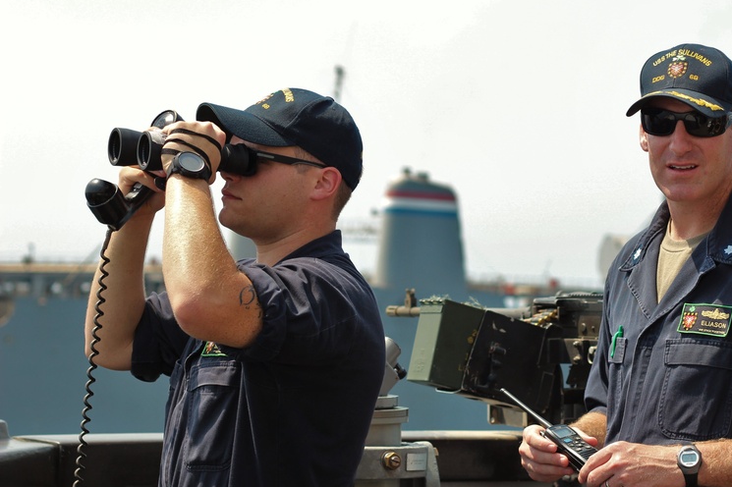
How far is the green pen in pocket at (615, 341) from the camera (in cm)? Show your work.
Edges: (622, 325), (609, 356)
Real size: about 7.1 cm
Apparent size = sqrt((622 - 609)^2 + (356 - 325)^2) = 34 px
Focal length: about 1180 px
Distance from the camera = focal length * real size / apparent size = 1180 * 7.1 / 34 = 246.4 cm
